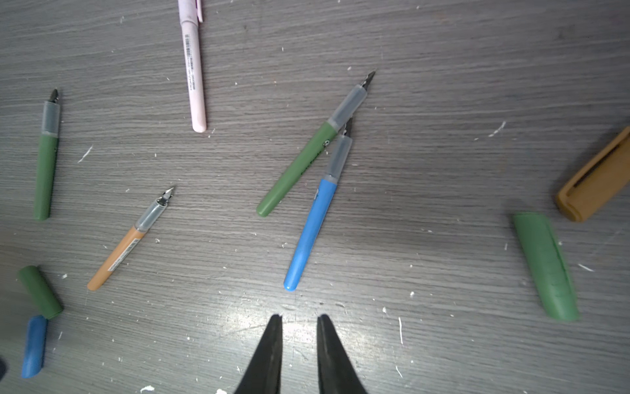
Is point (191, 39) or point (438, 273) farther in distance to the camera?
point (191, 39)

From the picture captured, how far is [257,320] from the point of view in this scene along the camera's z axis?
176 millimetres

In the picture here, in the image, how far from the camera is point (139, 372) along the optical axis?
0.204 m

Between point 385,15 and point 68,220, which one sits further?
point 68,220

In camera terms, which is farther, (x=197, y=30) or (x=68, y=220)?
(x=68, y=220)

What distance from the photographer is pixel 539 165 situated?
0.132m

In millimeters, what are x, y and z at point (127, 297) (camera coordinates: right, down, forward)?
(-165, 86, 206)

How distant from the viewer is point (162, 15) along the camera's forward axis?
0.195m

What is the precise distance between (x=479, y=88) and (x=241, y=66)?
0.557ft

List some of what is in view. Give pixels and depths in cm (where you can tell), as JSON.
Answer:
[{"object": "blue pen", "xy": [314, 221], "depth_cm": 15.6}, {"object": "green pen", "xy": [306, 160], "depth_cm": 15.8}, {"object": "orange-brown cap", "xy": [597, 178]}, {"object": "green cap", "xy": [545, 265], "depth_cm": 12.3}]

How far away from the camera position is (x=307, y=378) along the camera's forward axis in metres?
0.166

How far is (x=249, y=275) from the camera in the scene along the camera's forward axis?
0.177 metres

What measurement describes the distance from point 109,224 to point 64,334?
4.89 inches

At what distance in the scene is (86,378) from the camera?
219mm

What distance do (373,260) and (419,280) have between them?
31 mm

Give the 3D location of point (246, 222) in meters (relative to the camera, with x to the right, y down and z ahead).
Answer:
(-0.046, 0.018, 0.177)

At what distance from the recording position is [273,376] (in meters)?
0.073

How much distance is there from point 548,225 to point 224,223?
211 mm
